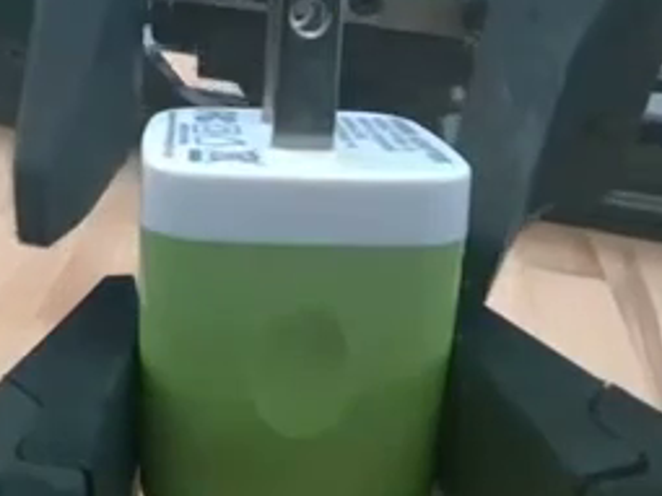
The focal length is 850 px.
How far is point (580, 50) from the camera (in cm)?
11.3
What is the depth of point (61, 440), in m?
0.067
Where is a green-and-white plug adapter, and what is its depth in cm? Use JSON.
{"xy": [302, 325], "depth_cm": 7.9}
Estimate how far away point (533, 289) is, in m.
0.445
